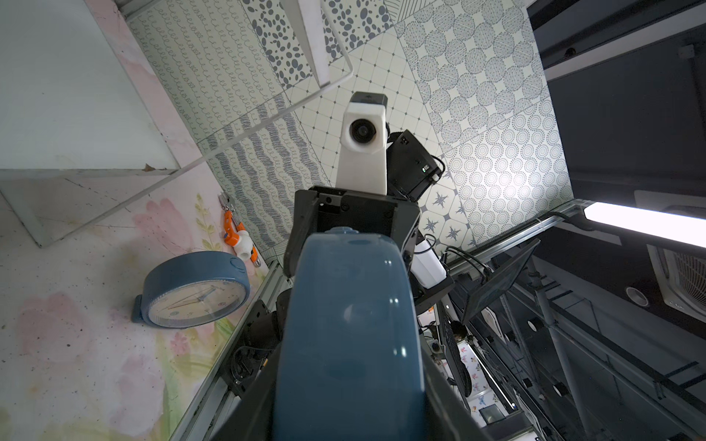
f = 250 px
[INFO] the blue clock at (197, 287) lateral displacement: 18.2 cm left
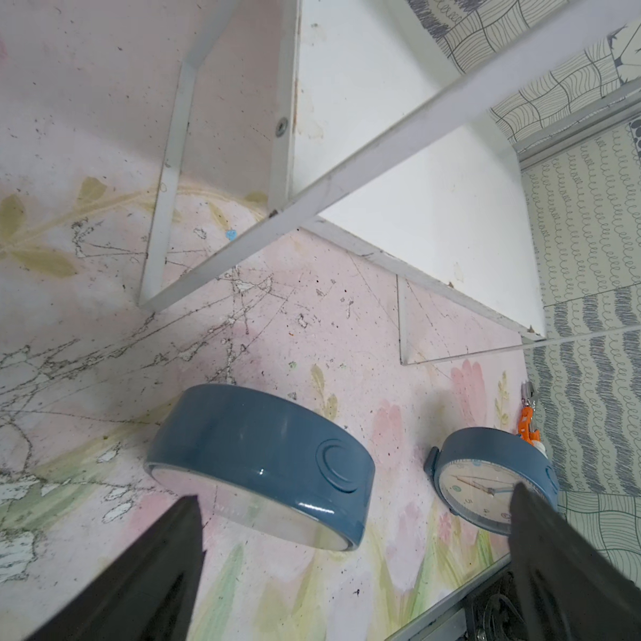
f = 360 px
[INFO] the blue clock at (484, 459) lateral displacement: 12.6 cm right
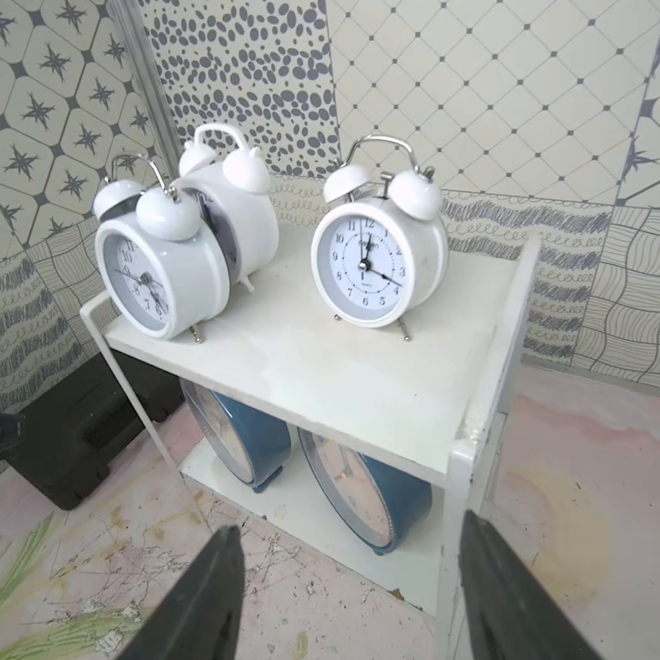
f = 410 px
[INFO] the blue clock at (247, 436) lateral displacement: 8.4 cm left
